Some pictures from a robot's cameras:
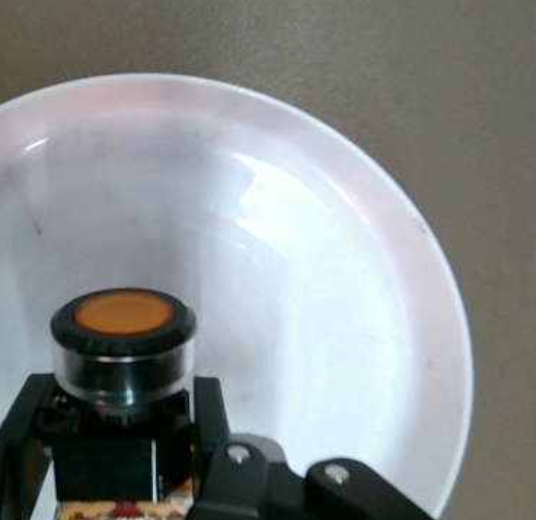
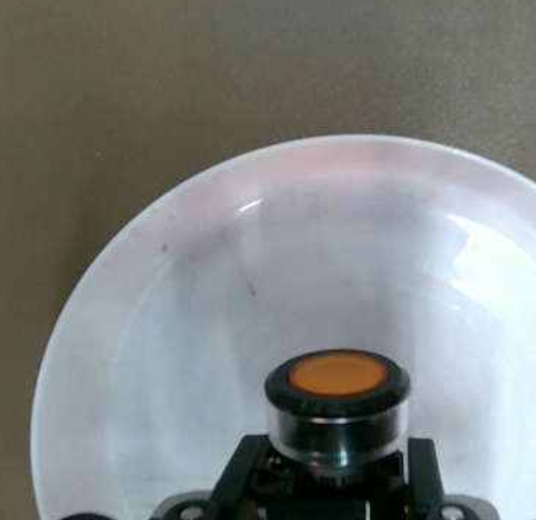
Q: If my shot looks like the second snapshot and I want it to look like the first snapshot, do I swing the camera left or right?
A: right
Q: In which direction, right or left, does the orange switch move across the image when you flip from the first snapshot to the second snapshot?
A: right
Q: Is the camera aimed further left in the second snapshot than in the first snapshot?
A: yes
